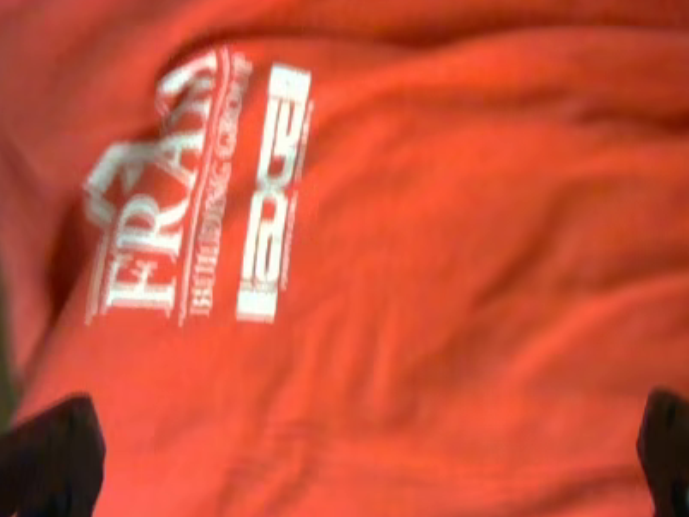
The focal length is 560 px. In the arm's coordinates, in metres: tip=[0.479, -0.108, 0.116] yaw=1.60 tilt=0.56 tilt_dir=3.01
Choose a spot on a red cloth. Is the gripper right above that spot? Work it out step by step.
Red cloth: pixel (504, 153)
Where the gripper would land: (339, 340)
Gap right in the image: about 0.068 m
Gap up in the image: about 0.077 m
Image right, in the arm's axes = (cos(yaw), sin(yaw)) = (cos(1.60), sin(1.60)) = (-0.029, 1.000)
Image up, in the arm's axes = (-sin(yaw), cos(yaw)) = (-1.000, -0.029)
Move = gap right * image right + gap up * image up = 0.068 * (-0.029, 1.000) + 0.077 * (-1.000, -0.029) = (-0.079, 0.066) m
Goal = tip + move = (0.479, -0.108) + (-0.079, 0.066) = (0.400, -0.042) m
Length of the move = sqrt((-0.079)^2 + 0.066^2) = 0.103 m
Lined up (within 0.02 m)? 0.103 >= 0.02, so no
